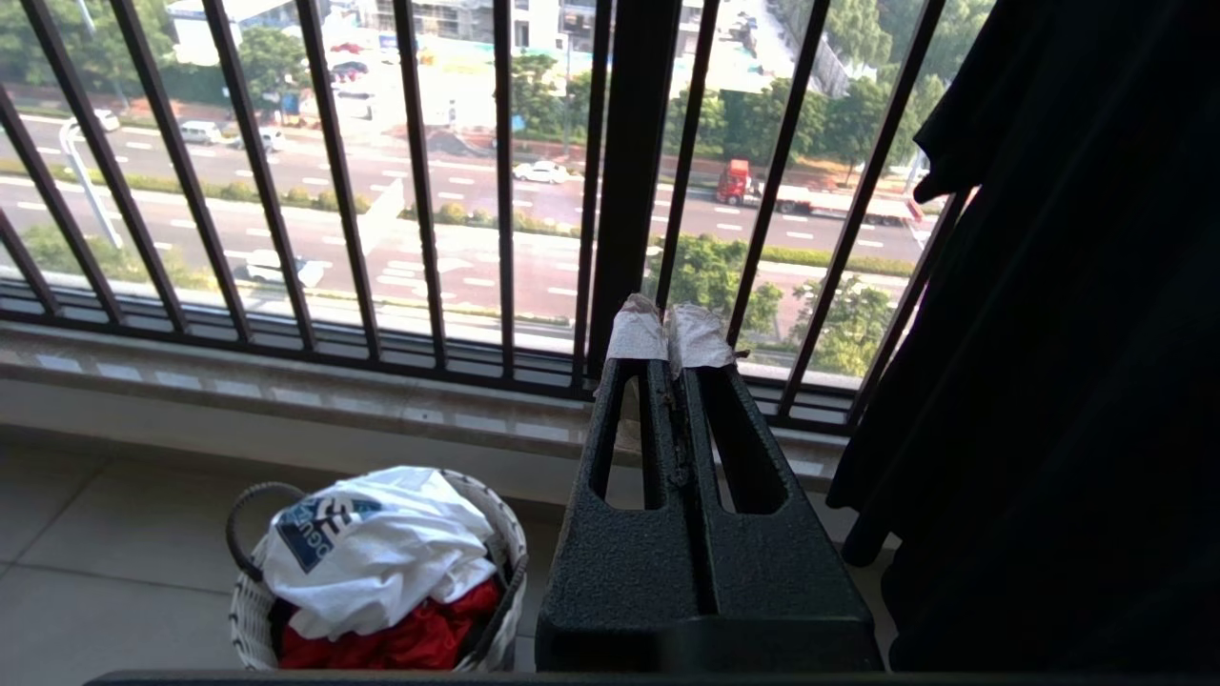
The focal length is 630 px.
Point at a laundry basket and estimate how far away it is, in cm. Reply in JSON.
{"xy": [250, 618], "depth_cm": 81.2}
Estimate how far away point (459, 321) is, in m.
1.148
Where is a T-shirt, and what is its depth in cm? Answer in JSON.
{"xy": [381, 548], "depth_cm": 76.6}
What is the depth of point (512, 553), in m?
0.892
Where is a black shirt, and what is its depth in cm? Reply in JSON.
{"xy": [1077, 334], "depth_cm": 39.7}
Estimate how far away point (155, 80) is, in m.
0.880
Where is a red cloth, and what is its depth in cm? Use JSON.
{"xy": [399, 639], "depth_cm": 75.0}
